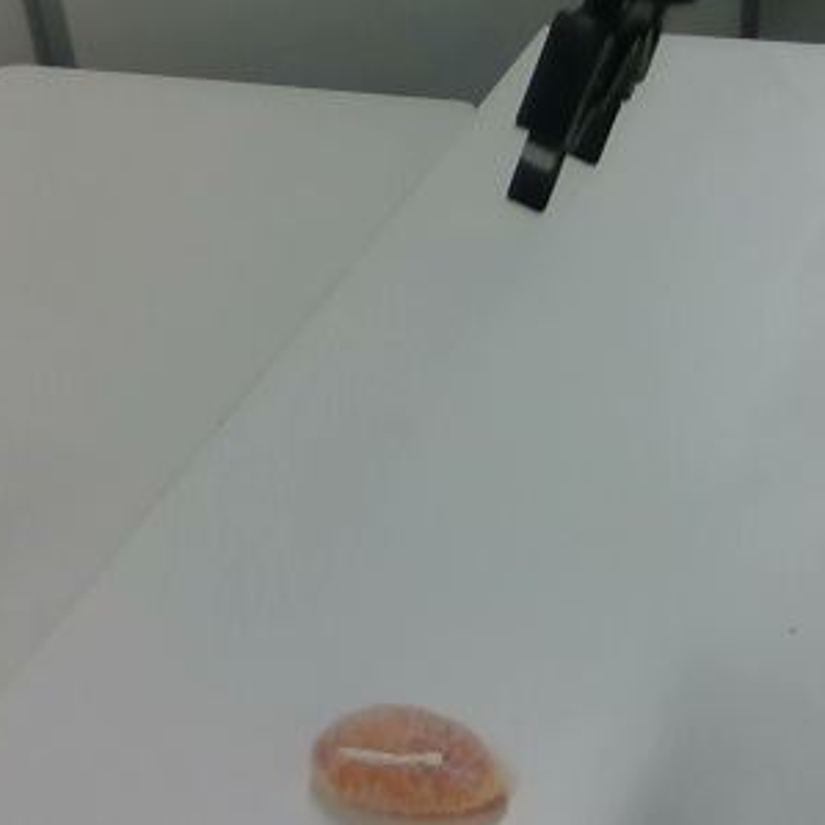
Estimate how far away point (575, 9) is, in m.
0.851
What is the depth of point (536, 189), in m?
0.860
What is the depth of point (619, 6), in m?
0.823
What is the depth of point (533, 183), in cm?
86.2
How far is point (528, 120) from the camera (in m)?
0.828
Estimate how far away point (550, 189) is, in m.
0.865
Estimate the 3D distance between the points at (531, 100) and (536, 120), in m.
0.010
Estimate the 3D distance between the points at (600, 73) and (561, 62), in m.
0.041
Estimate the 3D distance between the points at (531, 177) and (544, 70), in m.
0.063
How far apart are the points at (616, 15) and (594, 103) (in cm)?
4.4
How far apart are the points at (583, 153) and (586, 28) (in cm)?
14.8
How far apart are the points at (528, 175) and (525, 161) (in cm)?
0.7
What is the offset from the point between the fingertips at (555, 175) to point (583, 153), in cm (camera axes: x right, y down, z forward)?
1.8, -1.9, 3.4
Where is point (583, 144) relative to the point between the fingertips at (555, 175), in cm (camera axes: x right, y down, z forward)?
1.8, -2.3, 3.2
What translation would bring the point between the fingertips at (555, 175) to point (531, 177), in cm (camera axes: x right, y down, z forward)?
-1.6, 1.1, -5.2
